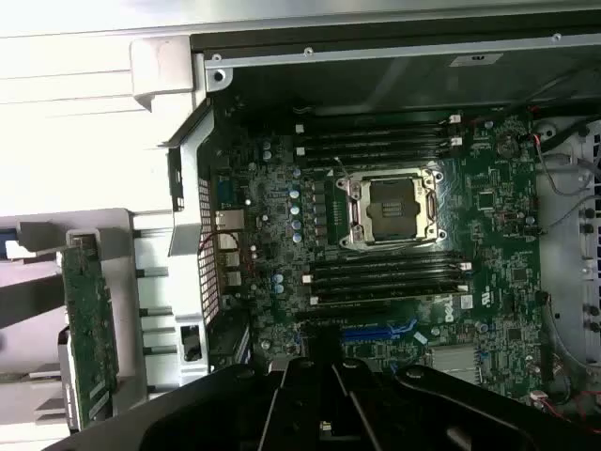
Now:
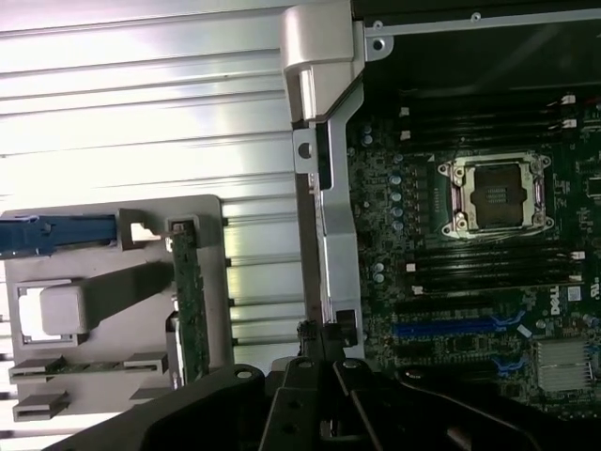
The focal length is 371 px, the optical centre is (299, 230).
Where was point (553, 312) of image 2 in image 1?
[447, 319]
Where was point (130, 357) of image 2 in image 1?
[40, 367]
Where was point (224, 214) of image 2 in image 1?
[136, 226]
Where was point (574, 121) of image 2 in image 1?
[460, 139]
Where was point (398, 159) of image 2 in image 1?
[297, 173]
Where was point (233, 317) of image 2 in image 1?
[145, 326]
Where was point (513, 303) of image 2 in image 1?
[409, 312]
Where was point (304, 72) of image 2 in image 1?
[153, 101]
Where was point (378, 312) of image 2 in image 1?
[281, 321]
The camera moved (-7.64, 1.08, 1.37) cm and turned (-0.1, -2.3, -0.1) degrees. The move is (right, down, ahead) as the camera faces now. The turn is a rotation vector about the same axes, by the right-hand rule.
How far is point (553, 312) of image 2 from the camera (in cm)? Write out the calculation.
Match in image 1: (447, 319)
Lens distortion: small
Without the rotation = (447, 319) rotated by (0.1, 2.3, 0.1) degrees = (464, 320)
Parallax in x = 464 - 553 = -89 px
Pixels from centre = 464 - 299 = 165 px
Depth = (focal length * move right - pixels from centre * move ahead) / parallax = (371 * (-7.64) - 165 * 1.37) / (-89) = (-2834.44 - 226.05) / (-89) = -3060.49 / (-89) = 34.4 cm
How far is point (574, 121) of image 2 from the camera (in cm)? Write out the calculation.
Match in image 1: (460, 139)
Lens distortion: small
Without the rotation = (460, 139) rotated by (0.1, 2.3, 0.1) degrees = (478, 137)
Parallax in x = 478 - 574 = -96 px
Pixels from centre = 478 - 299 = 179 px
Depth = (focal length * move right - pixels from centre * move ahead) / parallax = (371 * (-7.64) - 179 * 1.37) / (-96) = (-2834.44 - 245.23) / (-96) = -3079.67 / (-96) = 32.1 cm
